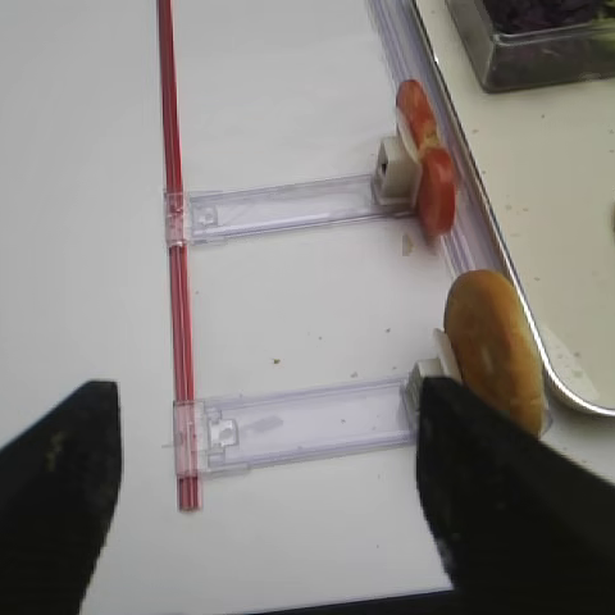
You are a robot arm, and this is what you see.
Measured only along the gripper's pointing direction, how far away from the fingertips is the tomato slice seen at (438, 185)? 22.5 cm.
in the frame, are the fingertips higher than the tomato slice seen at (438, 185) No.
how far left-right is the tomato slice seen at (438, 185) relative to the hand 9.3 cm to the right.
